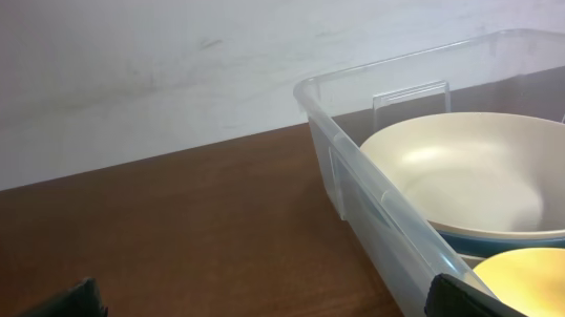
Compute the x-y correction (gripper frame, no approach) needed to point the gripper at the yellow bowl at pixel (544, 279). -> It's 6.8 in right and 3.1 in down.
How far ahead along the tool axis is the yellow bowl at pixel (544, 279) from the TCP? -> 3.5 in along the approach axis.
